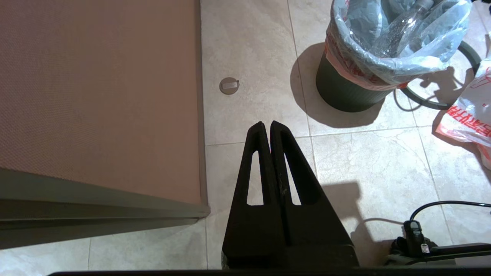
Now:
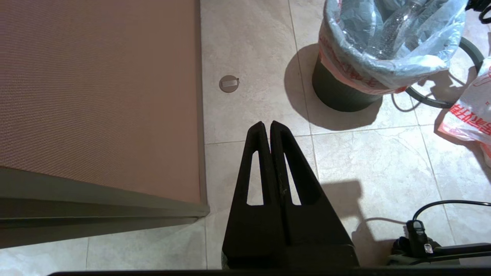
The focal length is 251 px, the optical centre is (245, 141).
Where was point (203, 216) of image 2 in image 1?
[204, 217]
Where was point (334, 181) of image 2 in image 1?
[333, 182]
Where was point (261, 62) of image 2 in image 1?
[261, 64]
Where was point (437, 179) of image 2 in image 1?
[435, 180]
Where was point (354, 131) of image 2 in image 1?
[353, 132]
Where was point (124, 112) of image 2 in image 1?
[127, 116]
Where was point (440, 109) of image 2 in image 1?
[438, 111]
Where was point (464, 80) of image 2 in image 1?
[462, 82]
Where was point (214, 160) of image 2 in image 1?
[214, 161]
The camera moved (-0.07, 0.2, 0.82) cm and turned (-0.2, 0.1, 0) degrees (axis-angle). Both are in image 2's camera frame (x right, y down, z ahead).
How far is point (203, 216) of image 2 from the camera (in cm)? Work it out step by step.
In image 1: (204, 217)
Lens distortion: small
With the camera's turn undone = (204, 217) rotated by (0.2, -0.1, 0) degrees = (204, 216)
Parallax in x = 204 − 203 = 1 px, too small to triangulate
Estimated depth ≈ 62.3 cm
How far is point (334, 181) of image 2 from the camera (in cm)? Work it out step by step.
In image 1: (333, 182)
Lens distortion: small
With the camera's turn undone = (333, 182) rotated by (0.2, -0.1, 0) degrees = (332, 181)
Parallax in x = 332 − 334 = -2 px, too small to triangulate
Estimated depth ≈ 66.4 cm
